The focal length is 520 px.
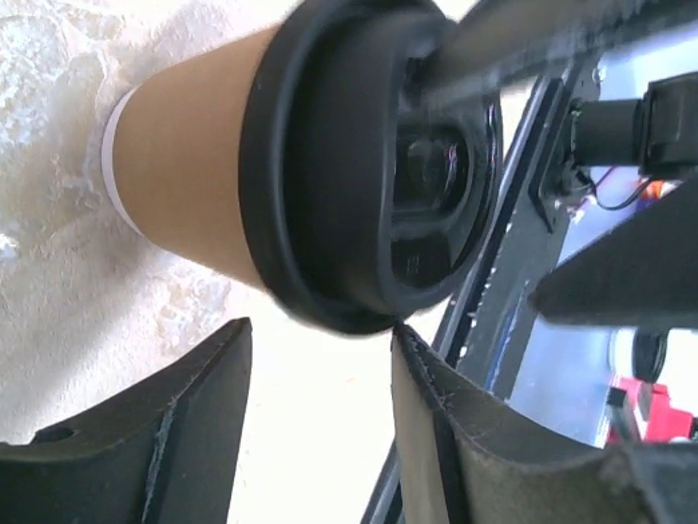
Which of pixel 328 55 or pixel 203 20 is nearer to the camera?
pixel 328 55

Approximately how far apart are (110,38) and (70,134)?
3.4 cm

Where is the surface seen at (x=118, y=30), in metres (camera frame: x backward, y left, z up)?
(-0.165, 0.075, 0.075)

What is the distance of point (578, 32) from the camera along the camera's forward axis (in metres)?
0.08

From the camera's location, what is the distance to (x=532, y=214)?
0.47 metres

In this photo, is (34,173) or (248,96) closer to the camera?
(248,96)

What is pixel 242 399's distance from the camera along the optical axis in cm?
13.1

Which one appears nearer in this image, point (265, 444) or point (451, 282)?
point (451, 282)

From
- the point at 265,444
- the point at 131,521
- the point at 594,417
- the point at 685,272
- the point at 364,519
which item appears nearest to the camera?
the point at 131,521

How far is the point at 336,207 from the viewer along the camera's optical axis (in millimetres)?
99

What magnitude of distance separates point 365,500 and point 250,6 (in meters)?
0.28

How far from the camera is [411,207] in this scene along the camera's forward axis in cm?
12.1

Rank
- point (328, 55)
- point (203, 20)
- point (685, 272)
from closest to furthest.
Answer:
point (328, 55) < point (685, 272) < point (203, 20)

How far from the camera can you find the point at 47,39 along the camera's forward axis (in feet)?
0.49

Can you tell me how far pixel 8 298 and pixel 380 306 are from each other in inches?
4.46

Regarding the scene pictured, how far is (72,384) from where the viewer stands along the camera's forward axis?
6.65 inches

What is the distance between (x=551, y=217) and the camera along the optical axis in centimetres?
49.4

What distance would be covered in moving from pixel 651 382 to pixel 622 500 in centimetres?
85.9

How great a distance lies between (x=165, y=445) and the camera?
7.4 cm

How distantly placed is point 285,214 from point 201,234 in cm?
3.3

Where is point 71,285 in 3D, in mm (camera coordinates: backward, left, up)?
(-165, 88, -7)

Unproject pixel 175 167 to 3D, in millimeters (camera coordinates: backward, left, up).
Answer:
(-126, 42, 23)

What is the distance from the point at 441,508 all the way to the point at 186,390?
0.05 metres
